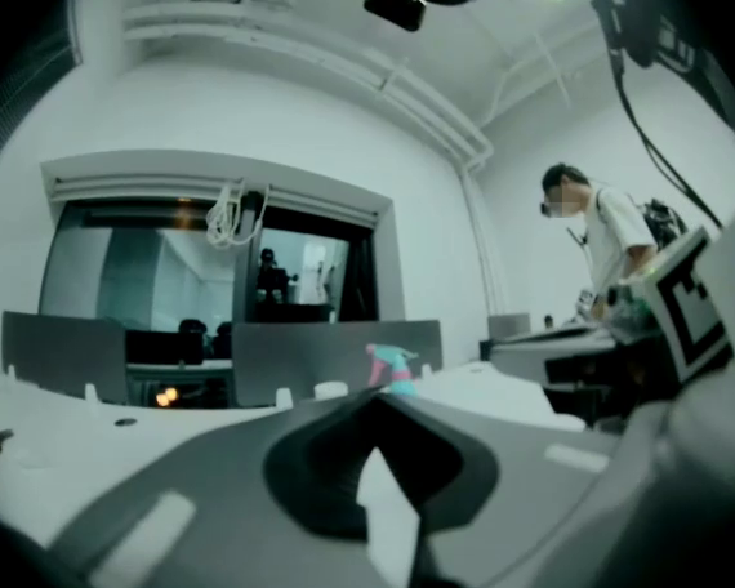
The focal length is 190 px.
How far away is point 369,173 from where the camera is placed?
1103mm

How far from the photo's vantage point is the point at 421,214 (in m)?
1.28

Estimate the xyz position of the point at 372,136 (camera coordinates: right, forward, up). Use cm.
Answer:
(2.7, 123.5, 119.8)

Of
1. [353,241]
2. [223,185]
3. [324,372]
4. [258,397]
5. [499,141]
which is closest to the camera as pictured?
[258,397]

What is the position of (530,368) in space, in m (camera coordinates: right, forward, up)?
(0.112, 0.105, -0.051)

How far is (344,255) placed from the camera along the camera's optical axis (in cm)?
147.5

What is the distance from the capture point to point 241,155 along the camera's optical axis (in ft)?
2.31

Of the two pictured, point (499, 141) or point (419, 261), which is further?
point (499, 141)

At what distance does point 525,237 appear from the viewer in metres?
1.57

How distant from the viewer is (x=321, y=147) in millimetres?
957

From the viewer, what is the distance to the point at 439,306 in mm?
1170

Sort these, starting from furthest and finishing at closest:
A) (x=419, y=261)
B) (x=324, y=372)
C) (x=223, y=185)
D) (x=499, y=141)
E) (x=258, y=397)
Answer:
(x=499, y=141) → (x=419, y=261) → (x=223, y=185) → (x=324, y=372) → (x=258, y=397)

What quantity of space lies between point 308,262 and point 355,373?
908 mm

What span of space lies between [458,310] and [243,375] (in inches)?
50.65

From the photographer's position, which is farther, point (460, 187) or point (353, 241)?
point (460, 187)

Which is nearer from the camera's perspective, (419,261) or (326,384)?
(326,384)

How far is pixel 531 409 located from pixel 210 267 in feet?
4.61

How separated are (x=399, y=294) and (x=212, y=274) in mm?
1029

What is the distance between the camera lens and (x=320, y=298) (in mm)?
1293

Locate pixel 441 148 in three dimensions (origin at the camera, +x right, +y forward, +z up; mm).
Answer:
(807, 1773, 1610)

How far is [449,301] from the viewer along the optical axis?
4.066ft

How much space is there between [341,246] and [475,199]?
4.955ft

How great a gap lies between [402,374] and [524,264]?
2001 millimetres
